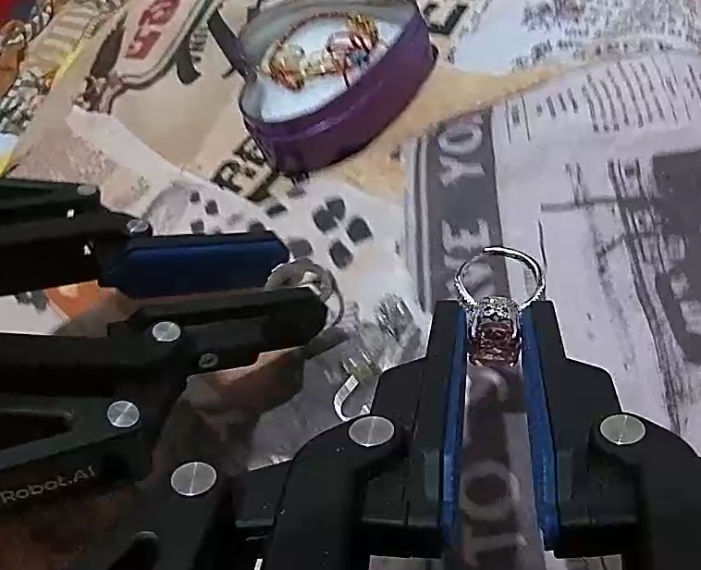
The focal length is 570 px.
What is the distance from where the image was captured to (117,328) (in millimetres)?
137

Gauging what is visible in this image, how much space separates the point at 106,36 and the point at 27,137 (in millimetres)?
116

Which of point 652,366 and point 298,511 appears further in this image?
point 652,366

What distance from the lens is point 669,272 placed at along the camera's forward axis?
160mm

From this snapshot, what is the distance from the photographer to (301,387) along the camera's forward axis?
0.167 m

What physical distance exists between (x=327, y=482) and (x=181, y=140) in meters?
0.266

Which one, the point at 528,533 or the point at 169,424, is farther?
the point at 169,424

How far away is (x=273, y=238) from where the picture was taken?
7.03 inches

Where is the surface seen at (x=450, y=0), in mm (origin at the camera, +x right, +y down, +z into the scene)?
(52, -159, 290)

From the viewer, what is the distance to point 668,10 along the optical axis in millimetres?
217

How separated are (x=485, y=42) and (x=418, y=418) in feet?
0.780

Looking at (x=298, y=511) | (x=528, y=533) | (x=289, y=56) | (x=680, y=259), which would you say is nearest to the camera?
(x=298, y=511)

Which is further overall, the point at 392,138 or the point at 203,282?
the point at 392,138

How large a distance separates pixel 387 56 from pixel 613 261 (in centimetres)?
14.0

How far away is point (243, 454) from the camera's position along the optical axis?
157 mm

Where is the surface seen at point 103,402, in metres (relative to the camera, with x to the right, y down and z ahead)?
(-0.053, 0.026, 0.112)

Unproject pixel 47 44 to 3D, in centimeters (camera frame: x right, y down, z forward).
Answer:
(-51.3, -34.7, 77.5)

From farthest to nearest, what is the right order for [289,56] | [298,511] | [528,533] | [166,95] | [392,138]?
[166,95] > [289,56] > [392,138] > [528,533] > [298,511]

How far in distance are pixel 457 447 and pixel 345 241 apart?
0.381 ft

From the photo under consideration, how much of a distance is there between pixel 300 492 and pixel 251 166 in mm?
225

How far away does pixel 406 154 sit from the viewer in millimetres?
202

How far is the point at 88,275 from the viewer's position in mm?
163

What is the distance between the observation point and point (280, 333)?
155 mm
